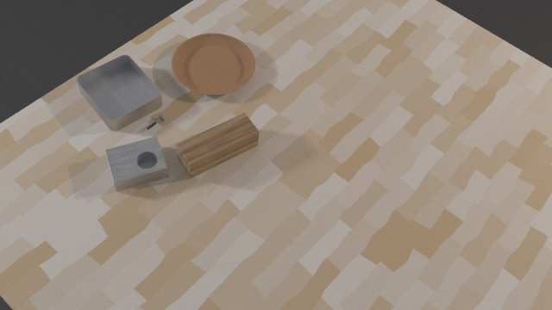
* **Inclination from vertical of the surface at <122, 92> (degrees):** 90
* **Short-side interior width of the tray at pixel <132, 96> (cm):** 10.7
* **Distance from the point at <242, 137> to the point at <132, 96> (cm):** 24.2
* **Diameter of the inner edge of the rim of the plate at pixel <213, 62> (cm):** 15.7
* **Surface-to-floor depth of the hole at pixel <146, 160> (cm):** 2.3
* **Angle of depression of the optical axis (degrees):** 56
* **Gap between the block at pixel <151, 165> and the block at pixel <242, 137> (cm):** 2.4
